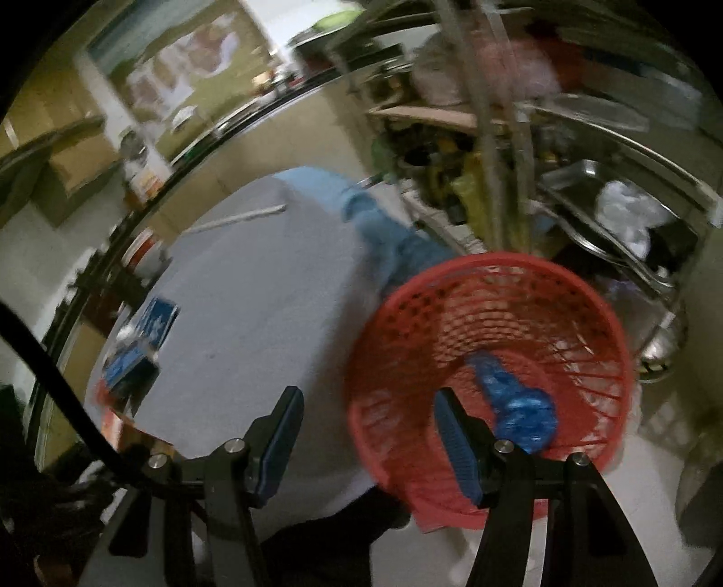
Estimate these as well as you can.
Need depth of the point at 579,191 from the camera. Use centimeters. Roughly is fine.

36 cm or so.

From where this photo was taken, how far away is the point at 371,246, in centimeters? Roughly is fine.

The depth is 27 cm.

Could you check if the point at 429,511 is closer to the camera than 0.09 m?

No

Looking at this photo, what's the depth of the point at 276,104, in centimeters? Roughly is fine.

It's roughly 108 cm from the lens.

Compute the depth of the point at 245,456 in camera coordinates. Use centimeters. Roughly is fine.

Roughly 7 cm.

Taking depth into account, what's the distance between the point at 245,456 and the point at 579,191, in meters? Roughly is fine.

Roughly 0.58 m in a straight line.

